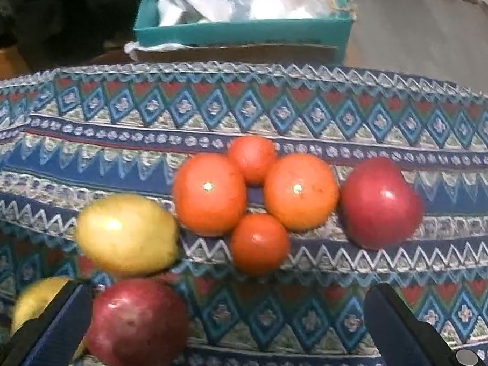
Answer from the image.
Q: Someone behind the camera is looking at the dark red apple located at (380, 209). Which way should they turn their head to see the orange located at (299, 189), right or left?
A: left
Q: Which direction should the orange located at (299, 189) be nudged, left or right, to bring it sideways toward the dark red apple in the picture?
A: right
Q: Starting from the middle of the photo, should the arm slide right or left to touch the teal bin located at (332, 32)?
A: right
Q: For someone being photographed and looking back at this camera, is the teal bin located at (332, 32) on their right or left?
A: left
